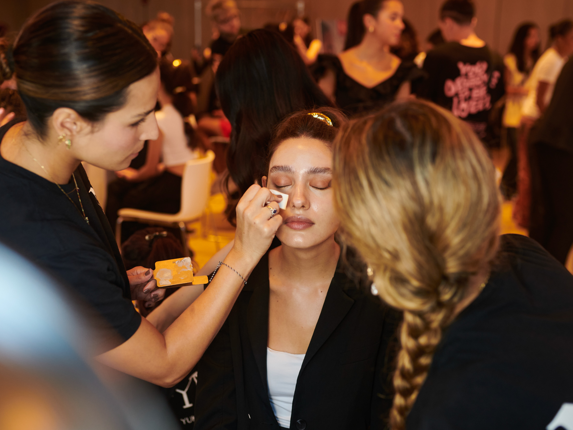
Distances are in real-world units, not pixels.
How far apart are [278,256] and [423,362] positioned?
0.76 meters

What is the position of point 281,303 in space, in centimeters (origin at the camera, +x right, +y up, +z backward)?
(-1, -25, -141)

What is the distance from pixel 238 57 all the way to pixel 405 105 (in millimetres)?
1087

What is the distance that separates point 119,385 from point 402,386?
2.18 feet

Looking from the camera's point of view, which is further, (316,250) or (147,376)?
(316,250)

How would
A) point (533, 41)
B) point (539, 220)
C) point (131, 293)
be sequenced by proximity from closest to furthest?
point (131, 293) < point (539, 220) < point (533, 41)

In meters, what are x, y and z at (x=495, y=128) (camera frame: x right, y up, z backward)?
(2.54, 1.05, -6.21)

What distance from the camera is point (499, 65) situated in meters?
3.31

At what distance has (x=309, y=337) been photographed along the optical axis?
1.36 meters

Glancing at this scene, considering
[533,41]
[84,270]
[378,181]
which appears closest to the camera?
[378,181]

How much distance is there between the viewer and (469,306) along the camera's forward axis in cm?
78

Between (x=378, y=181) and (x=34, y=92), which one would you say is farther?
(x=34, y=92)

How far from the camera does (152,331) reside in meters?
1.00

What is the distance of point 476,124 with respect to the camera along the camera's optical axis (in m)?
3.29

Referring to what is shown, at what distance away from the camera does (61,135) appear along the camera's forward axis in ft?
3.11

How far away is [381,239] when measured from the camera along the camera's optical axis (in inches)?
29.6

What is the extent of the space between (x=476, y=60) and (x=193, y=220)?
6.76 feet

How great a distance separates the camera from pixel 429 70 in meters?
3.16

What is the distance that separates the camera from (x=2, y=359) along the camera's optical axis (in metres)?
0.96

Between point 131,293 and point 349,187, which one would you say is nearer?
point 349,187

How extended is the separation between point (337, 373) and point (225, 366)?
0.29m

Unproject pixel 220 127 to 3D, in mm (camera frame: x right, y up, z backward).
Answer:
(-650, 867, -5063)

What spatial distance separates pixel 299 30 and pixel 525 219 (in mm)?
4285
